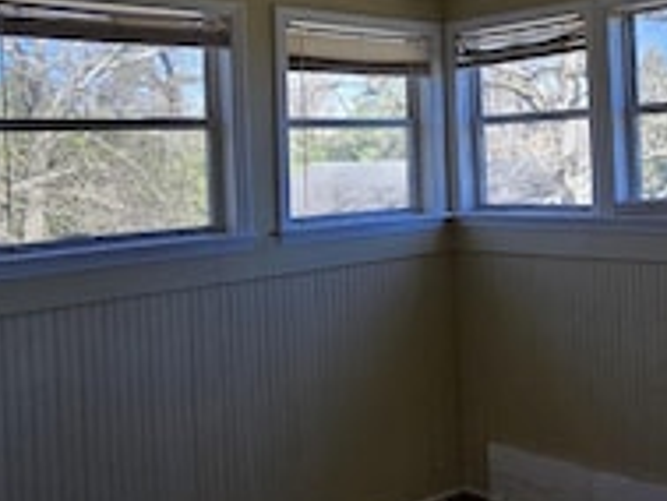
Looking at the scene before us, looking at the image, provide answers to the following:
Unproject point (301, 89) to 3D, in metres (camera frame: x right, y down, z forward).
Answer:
(-0.11, -0.68, 4.00)

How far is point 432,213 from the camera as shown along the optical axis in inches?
173

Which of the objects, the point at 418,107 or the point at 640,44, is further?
the point at 418,107

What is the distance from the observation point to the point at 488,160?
4.35 metres

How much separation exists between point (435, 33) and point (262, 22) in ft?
3.11

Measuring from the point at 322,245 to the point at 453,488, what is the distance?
4.55ft

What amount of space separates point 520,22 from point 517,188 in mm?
760

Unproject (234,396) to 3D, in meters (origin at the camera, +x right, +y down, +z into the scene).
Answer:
(-0.34, 0.55, 3.81)

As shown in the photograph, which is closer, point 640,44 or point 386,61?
point 640,44

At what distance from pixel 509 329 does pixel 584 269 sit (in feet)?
1.74

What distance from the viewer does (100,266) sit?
11.4 feet

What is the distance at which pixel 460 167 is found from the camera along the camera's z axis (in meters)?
4.38

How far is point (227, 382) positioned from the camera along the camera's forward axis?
379 centimetres

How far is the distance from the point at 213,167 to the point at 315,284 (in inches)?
25.7

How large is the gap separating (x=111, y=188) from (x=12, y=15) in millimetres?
661

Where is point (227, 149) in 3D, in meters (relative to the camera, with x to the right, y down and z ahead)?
(-0.37, -0.40, 3.74)

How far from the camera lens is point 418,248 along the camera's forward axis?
171 inches

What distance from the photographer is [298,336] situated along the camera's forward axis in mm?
3975

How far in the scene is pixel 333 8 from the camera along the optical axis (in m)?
3.98

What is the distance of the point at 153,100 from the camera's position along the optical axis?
360 cm
